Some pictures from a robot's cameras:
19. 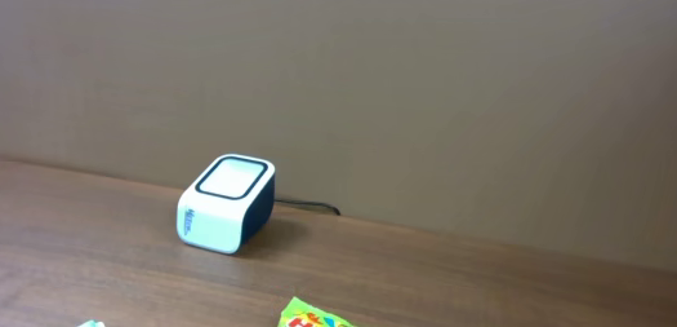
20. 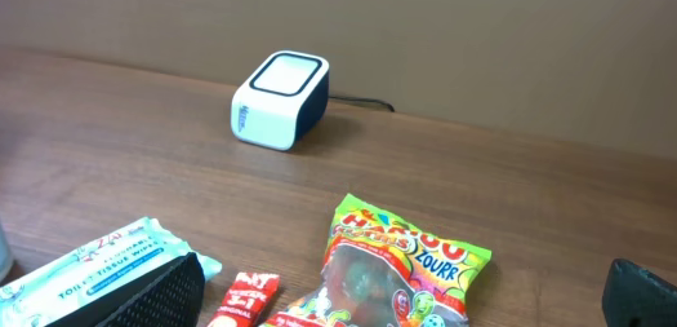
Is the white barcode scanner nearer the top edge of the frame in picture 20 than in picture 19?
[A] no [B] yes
B

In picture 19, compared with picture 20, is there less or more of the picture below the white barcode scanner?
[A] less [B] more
A

